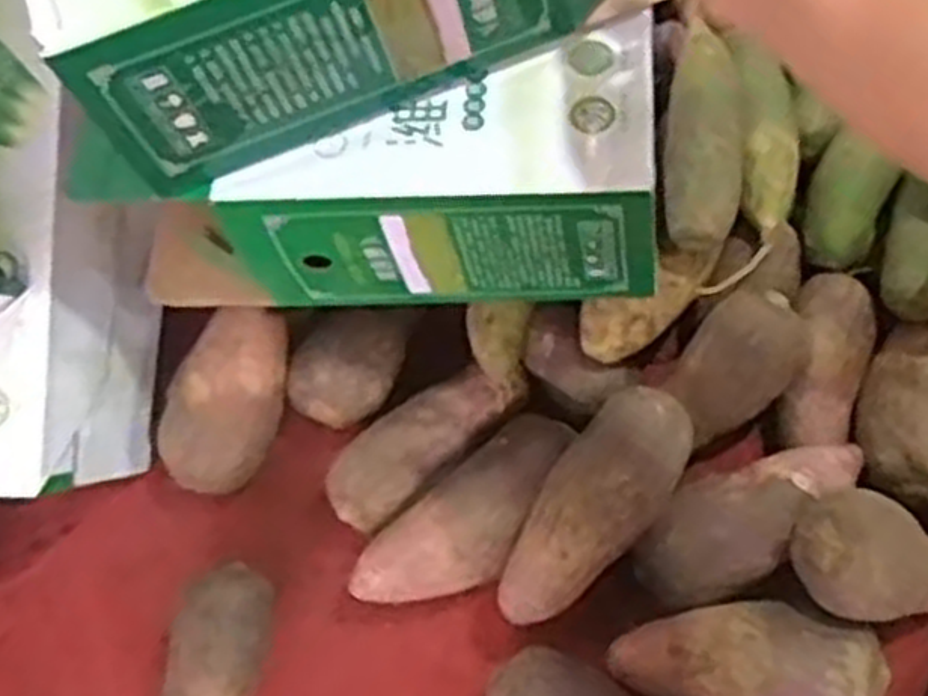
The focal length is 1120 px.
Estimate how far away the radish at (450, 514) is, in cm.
77.9
